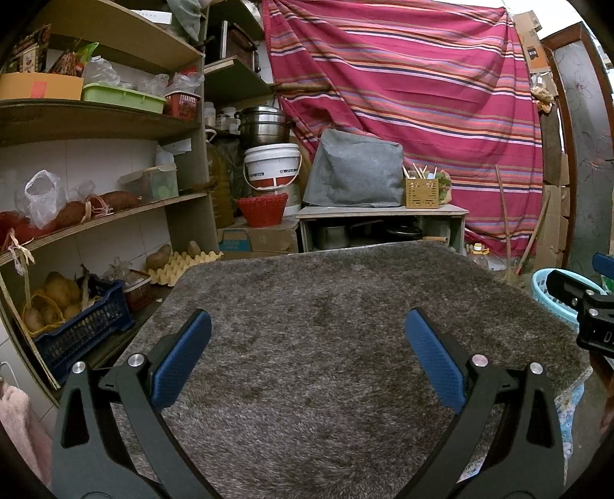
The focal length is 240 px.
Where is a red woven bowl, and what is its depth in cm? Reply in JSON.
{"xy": [263, 210], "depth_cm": 97.8}
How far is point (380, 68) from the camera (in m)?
1.044
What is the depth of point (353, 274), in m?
0.517
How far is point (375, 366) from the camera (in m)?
0.251
